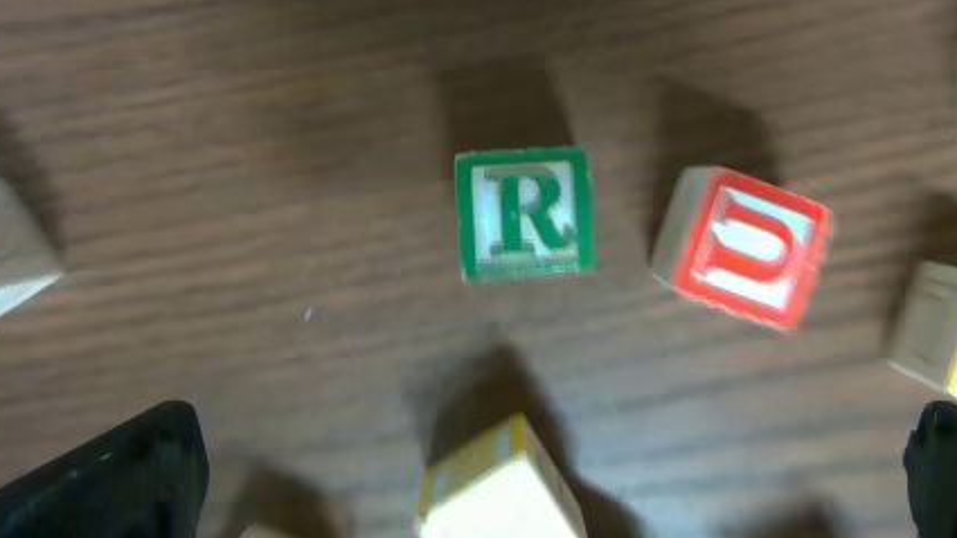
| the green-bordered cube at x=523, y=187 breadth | 1 inch. |
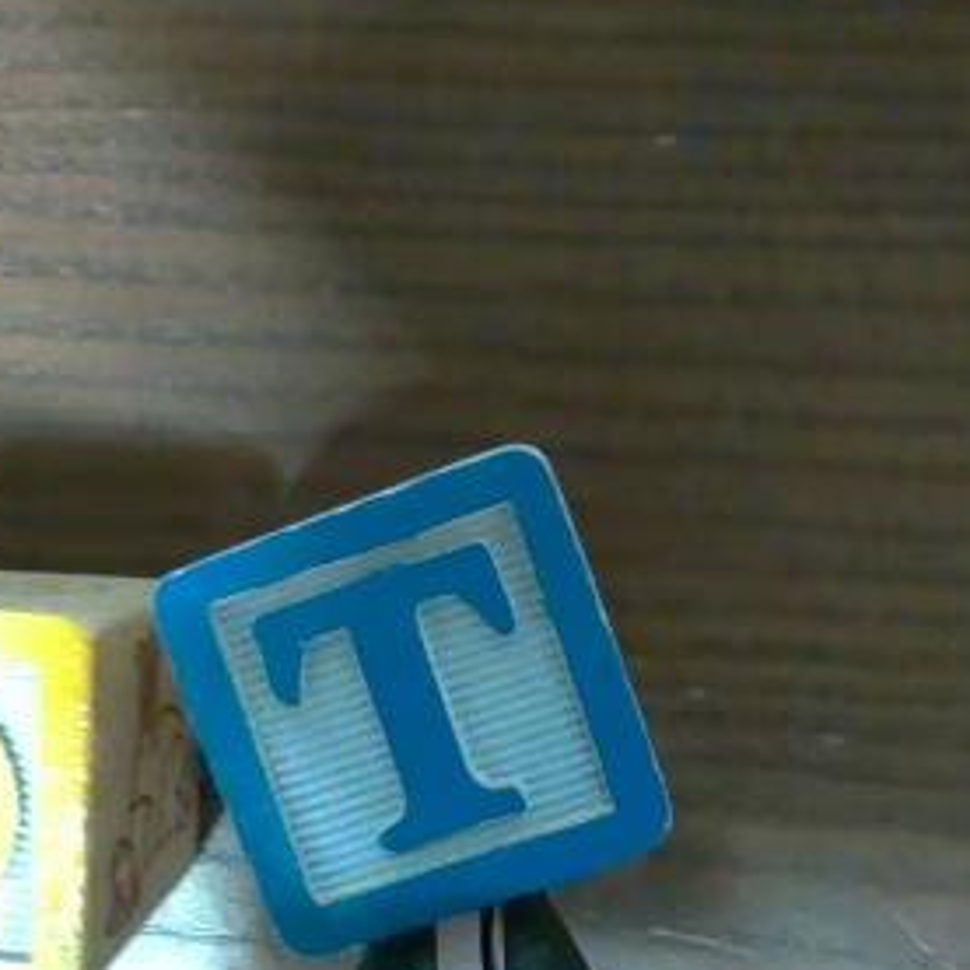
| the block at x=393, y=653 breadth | 1 inch. |
